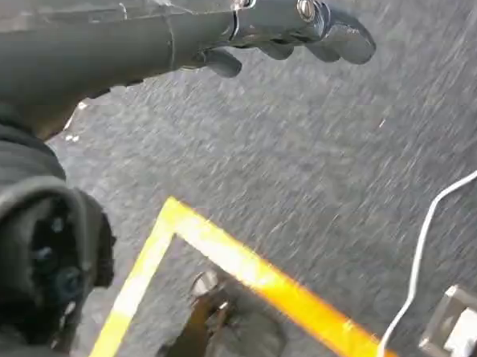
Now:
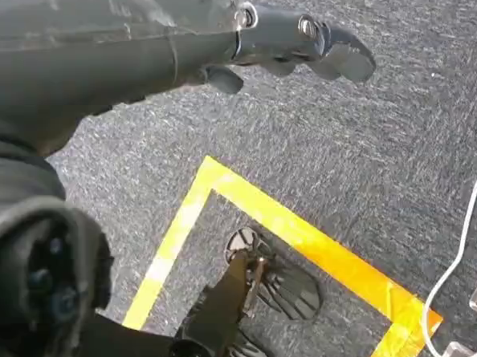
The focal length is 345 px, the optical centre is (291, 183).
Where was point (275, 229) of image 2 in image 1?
[236, 272]
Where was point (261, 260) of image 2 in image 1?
[224, 304]
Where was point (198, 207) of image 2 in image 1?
[161, 250]
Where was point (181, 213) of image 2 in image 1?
[144, 256]
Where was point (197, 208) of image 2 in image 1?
[160, 251]
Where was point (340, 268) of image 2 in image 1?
[301, 309]
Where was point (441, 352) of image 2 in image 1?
out of view
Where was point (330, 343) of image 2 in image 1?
out of view
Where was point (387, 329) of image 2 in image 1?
out of view
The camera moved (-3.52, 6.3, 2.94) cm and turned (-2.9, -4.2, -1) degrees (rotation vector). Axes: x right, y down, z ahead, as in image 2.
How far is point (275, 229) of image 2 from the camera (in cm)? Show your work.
Match in image 1: (236, 272)
Lens distortion: small
Without the rotation = (236, 272) rotated by (2.9, 4.2, 1) degrees = (261, 252)
Disparity in y = 252 − 229 = 23 px
Pixels from centre = 252 − 183 = 69 px
Depth = (focal length × move down − pixels from centre × move ahead) ÷ disparity = (345 × 6.3 − 69 × 2.94) ÷ 23 = (2173.5 − 202.86) ÷ 23 = 1970.64 ÷ 23 = 85.7 cm
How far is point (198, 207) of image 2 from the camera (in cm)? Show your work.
Match in image 1: (161, 250)
Lens distortion: small
Without the rotation = (161, 250) rotated by (2.9, 4.2, 1) degrees = (189, 229)
Disparity in y = 229 − 207 = 22 px
Pixels from centre = 229 − 183 = 46 px
Depth = (focal length × move down − pixels from centre × move ahead) ÷ disparity = (345 × 6.3 − 46 × 2.94) ÷ 22 = (2173.5 − 135.24) ÷ 22 = 2038.26 ÷ 22 = 92.6 cm
